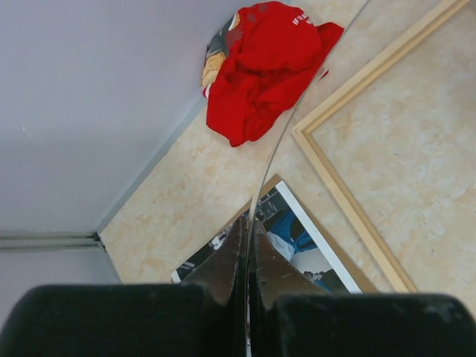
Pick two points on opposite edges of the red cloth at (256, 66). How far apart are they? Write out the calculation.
Physical size ≈ 14.6 cm
Endpoints: (229, 48), (300, 95)
Size in pixels = √((300 - 229)² + (95 - 48)²) = 85 px
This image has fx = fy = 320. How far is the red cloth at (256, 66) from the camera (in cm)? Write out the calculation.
Depth = focal length · physical size / size in pixels = 320 · 14.6 / 85 = 55.0 cm
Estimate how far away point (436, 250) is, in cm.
43.2
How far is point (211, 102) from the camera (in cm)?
55.5
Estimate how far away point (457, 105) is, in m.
0.444
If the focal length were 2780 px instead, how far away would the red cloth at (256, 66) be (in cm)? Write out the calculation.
Depth = focal length · physical size / size in pixels = 2780 · 14.6 / 85 = 477.5 cm
